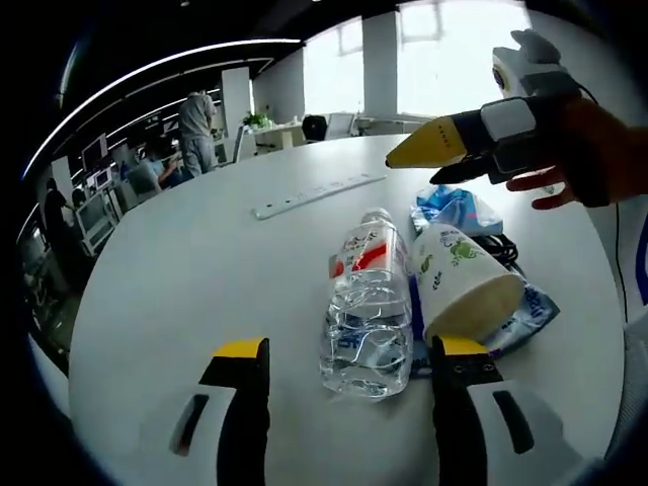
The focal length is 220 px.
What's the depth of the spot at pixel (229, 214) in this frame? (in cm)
35 centimeters.
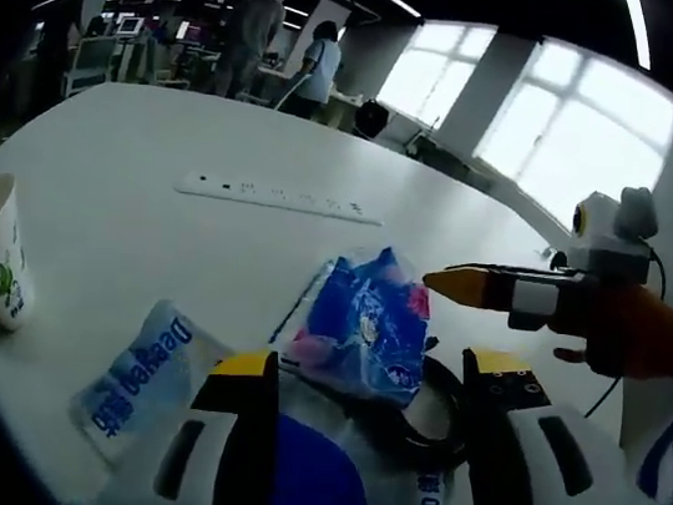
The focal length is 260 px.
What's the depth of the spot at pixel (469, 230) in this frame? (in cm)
59 centimeters.
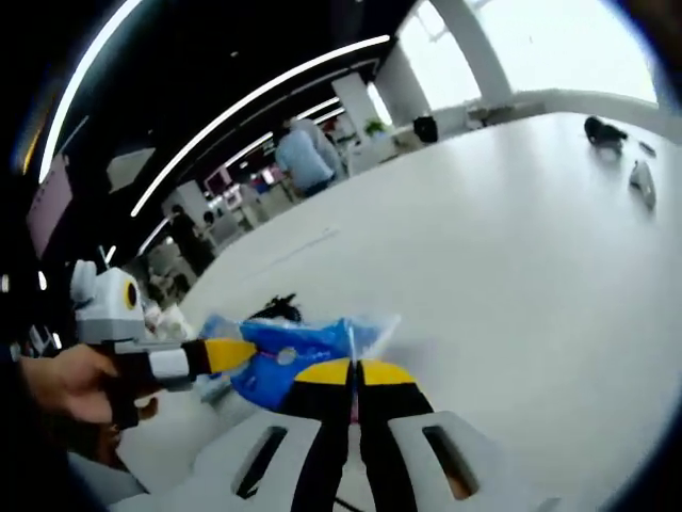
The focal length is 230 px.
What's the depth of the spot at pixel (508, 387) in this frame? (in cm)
11 centimeters.
